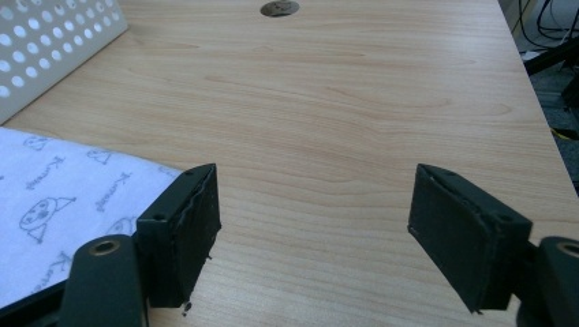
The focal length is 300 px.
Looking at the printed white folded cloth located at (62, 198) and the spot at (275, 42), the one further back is the spot at (275, 42).
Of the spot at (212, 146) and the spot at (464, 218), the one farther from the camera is the spot at (212, 146).
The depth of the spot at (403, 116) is 224 millimetres.
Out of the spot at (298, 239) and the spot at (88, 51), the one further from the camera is the spot at (88, 51).
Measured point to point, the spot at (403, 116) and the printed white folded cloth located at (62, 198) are 230 millimetres apart.
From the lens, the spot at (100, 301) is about 50 millimetres away.
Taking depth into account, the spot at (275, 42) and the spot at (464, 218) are 285 millimetres apart.
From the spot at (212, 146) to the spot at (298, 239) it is 99 millimetres.
